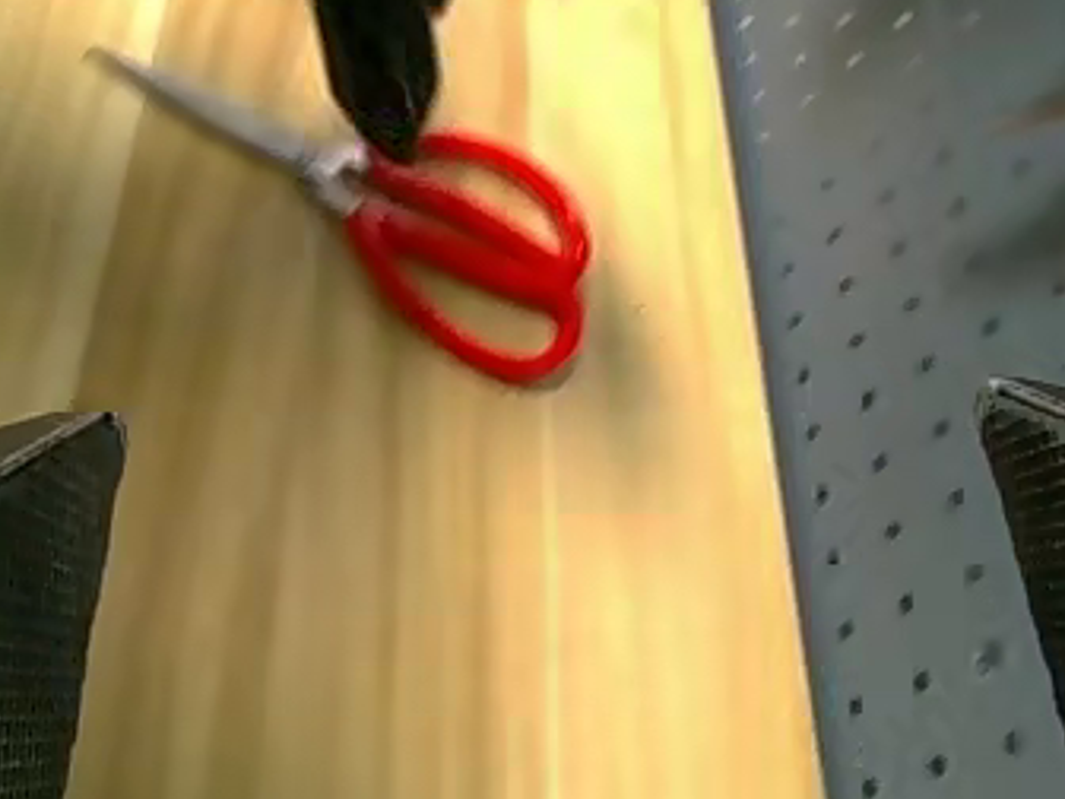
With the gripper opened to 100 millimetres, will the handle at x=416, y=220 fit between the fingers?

yes

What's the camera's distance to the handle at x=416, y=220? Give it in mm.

approximately 393 millimetres

